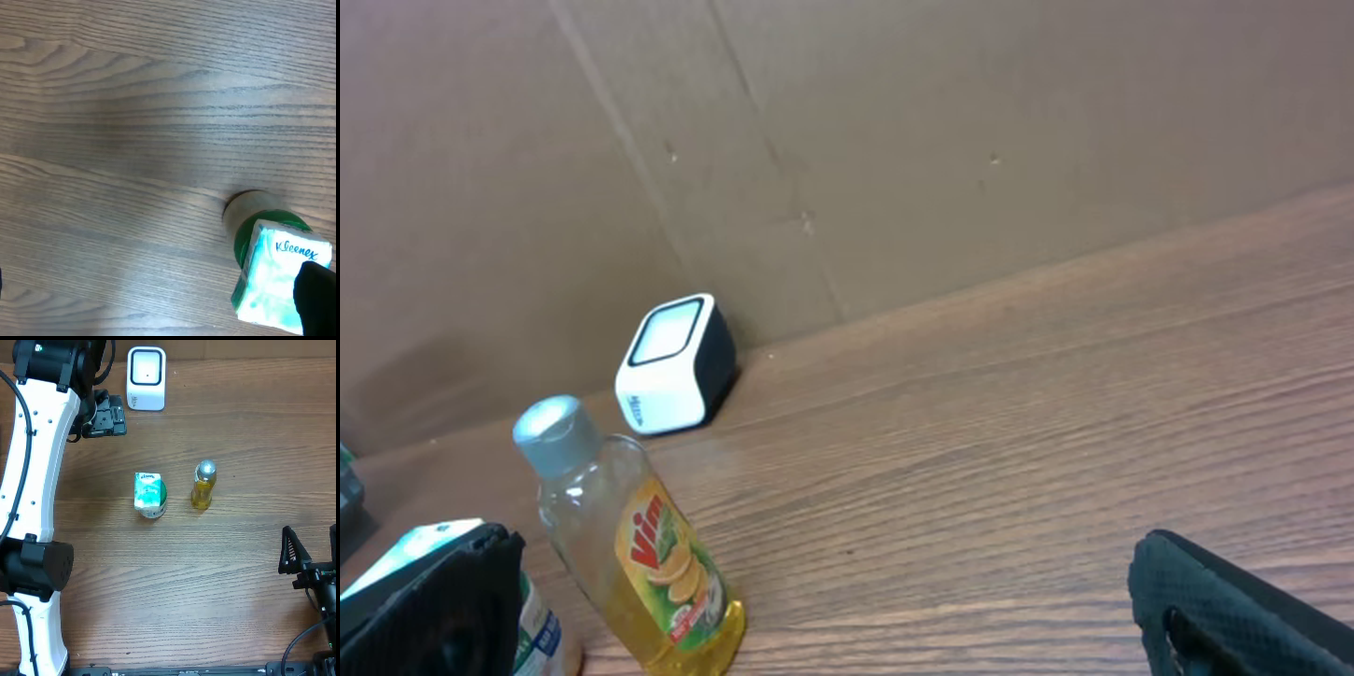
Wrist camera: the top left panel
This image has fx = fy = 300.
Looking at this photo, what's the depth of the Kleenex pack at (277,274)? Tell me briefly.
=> 8.5 inches from the camera.
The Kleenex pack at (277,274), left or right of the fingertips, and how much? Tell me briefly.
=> Looks like 3.8 inches to the right.
